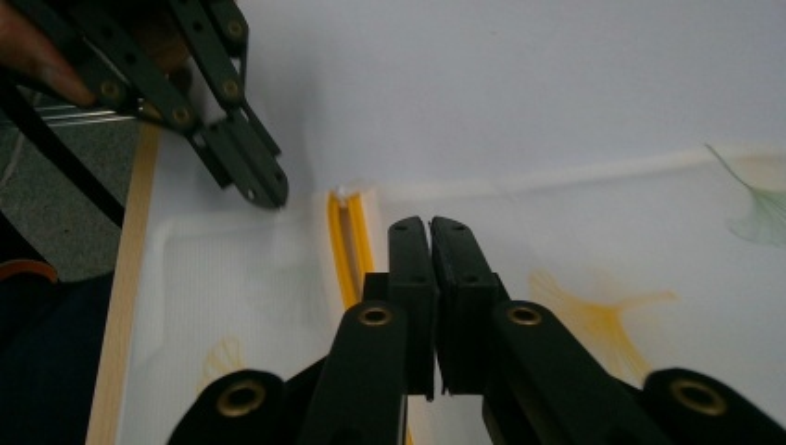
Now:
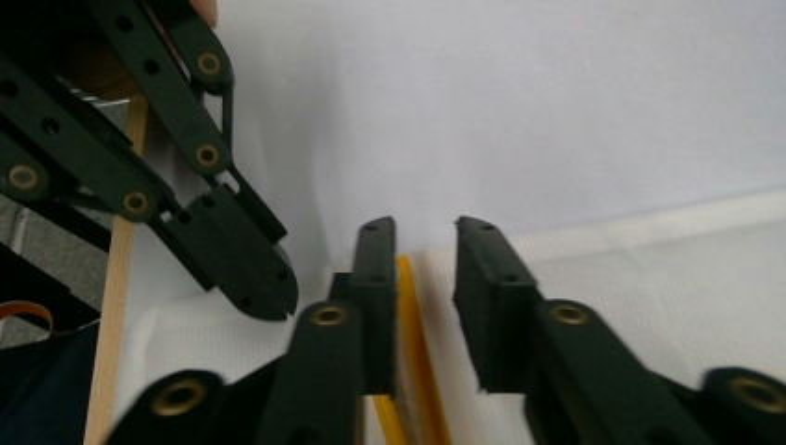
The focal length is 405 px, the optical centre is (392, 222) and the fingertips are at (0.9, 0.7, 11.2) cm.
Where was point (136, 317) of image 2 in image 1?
[155, 229]
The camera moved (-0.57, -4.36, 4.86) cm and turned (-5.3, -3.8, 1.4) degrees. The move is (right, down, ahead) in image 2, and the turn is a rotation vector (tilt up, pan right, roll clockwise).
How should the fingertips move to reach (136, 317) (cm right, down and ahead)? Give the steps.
In image 1: (155, 229)
Lens distortion: small
Corrected for the turn = (155, 229) rotated by (5.3, 3.8, -1.4) degrees = (189, 197)
Parallax in y = 197 - 317 = -120 px
Pixels from centre = 197 - 222 = -25 px
Depth = (focal length * move down - pixels from centre * move ahead) / parallax = (405 * (-4.36) - (-25) * 4.86) / (-120) = (-1765.8 - (-121.5)) / (-120) = -1644.3 / (-120) = 13.7 cm
Right of the camera = (x - centre x) * depth / focal length = (136 - 392) * 13.7 / 405 = -8.7 cm
Down from the camera = (y - centre y) * depth / focal length = (317 - 222) * 13.7 / 405 = 3.2 cm
From the fingertips = (right, down, depth) - fingertips = (-8.7, 3.2, 13.7) - (0.9, 0.7, 11.2) = (-9.6, 2.5, 2.5) cm
Between the fingers? no
